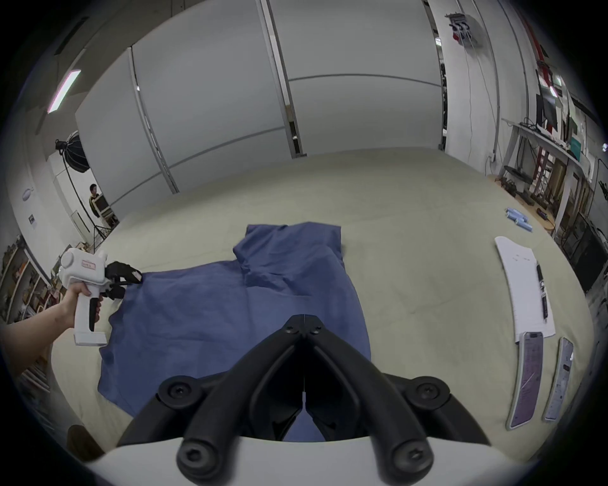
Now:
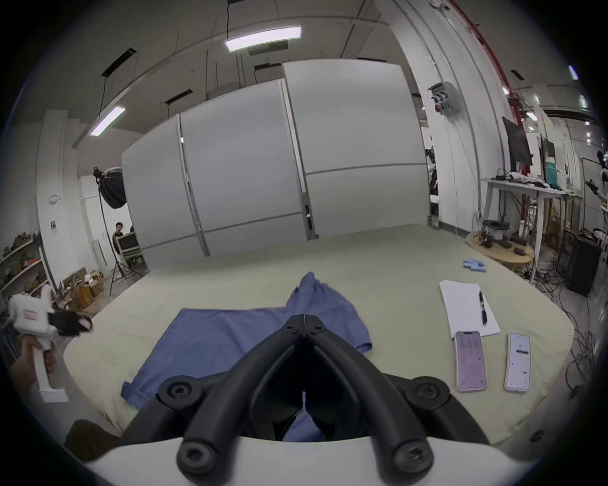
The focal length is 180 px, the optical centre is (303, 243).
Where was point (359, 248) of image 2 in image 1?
[365, 168]
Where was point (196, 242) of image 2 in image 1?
[162, 180]
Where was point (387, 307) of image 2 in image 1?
[430, 276]
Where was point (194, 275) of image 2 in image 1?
[149, 224]
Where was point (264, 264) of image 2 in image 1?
[230, 196]
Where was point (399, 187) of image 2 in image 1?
[409, 105]
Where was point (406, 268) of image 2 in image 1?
[441, 204]
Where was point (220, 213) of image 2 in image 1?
[184, 142]
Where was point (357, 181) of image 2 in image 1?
[357, 91]
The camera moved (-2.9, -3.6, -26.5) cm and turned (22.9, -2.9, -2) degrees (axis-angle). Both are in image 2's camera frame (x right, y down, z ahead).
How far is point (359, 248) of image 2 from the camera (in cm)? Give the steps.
Match in image 1: (365, 168)
Lens distortion: too large to triangulate
Depth by eye ≈ 86.9 cm
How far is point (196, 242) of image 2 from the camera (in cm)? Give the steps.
Match in image 1: (162, 180)
Lens distortion: too large to triangulate
Depth by eye ≈ 153.7 cm
